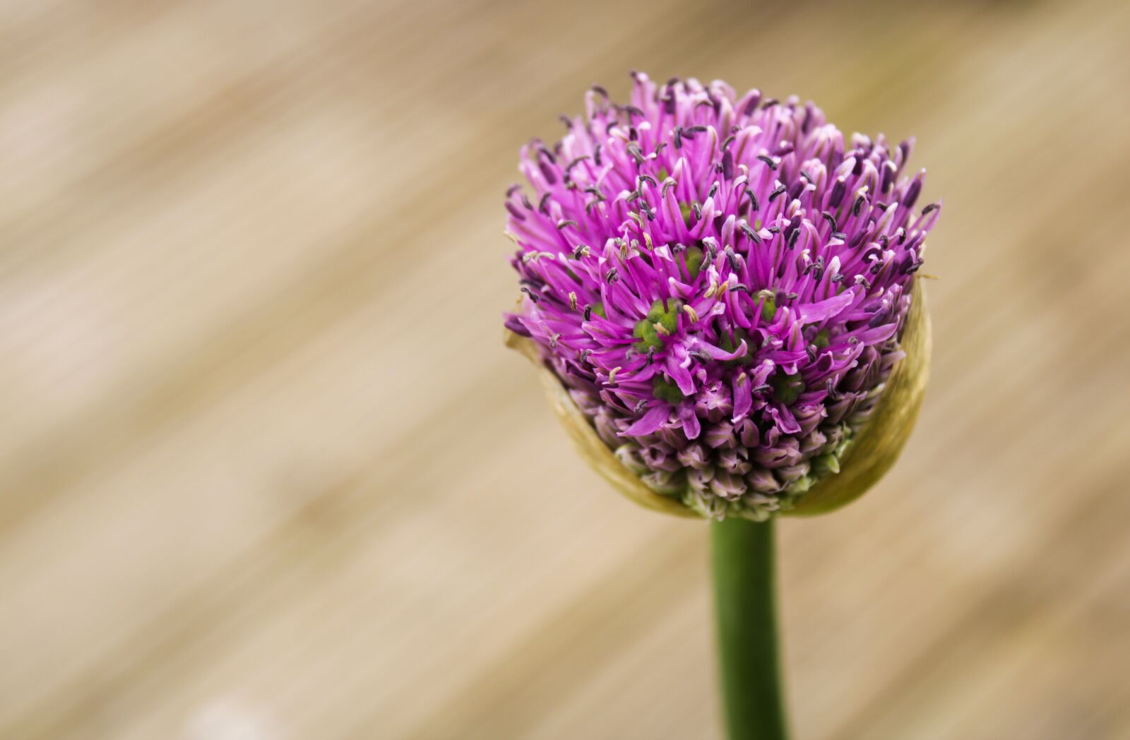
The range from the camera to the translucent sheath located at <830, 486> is 7.9 inches.
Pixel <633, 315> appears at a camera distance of 7.5 inches.
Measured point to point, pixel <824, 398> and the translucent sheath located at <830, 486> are 0.6 inches apart.
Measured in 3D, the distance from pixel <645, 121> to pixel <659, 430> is 1.4 inches.
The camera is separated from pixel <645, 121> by 7.8 inches.
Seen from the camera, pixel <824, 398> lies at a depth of 7.4 inches.
